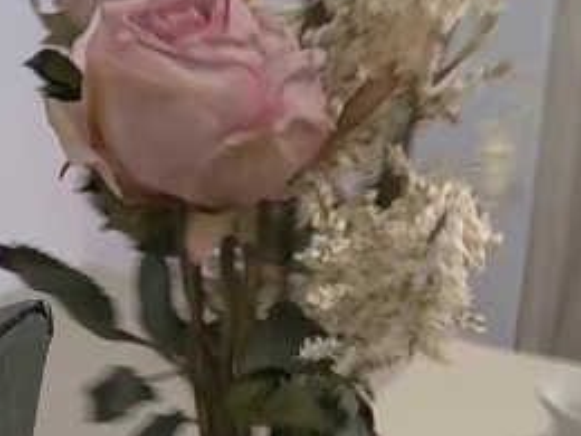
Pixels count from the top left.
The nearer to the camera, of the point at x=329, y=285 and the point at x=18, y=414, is the point at x=18, y=414.
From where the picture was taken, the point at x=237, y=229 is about 7 inches away.
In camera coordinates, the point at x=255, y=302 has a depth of 7 inches.
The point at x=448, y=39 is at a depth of 7 inches.
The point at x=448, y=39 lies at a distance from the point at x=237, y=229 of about 2 inches.
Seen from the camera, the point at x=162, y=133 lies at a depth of 6 inches.
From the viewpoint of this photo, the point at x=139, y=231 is 7 inches away.
